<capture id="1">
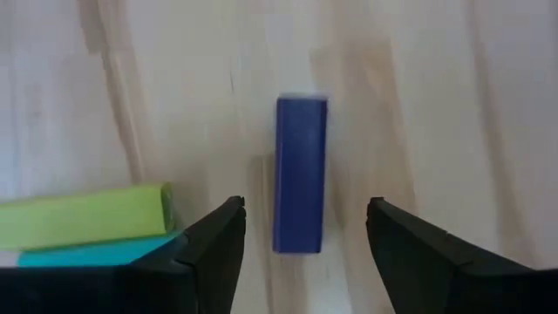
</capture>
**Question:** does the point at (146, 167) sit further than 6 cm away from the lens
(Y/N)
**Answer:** Y.

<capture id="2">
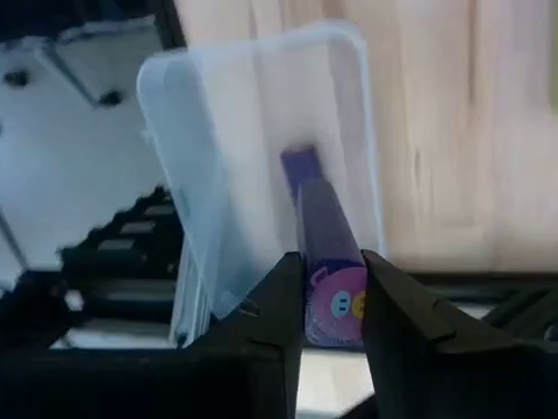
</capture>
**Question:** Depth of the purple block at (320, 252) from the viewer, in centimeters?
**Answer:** 9.5

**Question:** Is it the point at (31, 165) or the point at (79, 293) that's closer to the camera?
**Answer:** point at (79, 293)

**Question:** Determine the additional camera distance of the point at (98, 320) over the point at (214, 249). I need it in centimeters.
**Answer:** 14.1

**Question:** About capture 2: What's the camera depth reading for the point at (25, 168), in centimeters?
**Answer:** 166.5

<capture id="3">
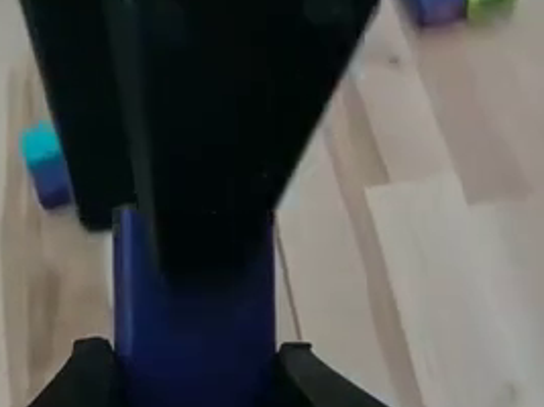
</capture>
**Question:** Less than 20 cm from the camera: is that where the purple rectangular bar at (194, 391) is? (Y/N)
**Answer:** Y.

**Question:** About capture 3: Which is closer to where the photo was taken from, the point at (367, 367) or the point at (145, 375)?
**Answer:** point at (145, 375)

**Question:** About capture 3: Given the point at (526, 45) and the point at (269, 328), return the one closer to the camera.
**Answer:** point at (269, 328)

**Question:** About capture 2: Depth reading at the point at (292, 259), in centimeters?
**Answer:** 9.8

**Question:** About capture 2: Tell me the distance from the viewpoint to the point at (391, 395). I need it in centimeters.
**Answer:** 7.6

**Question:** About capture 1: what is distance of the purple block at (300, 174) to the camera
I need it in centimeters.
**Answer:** 13.2

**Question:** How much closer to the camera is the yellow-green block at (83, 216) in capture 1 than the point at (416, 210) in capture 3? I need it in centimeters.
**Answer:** 20.1

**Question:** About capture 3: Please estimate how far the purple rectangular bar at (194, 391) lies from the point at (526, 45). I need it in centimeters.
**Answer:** 33.6

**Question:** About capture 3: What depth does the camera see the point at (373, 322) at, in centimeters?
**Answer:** 30.5

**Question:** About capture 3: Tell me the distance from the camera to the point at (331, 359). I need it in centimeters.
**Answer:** 29.7

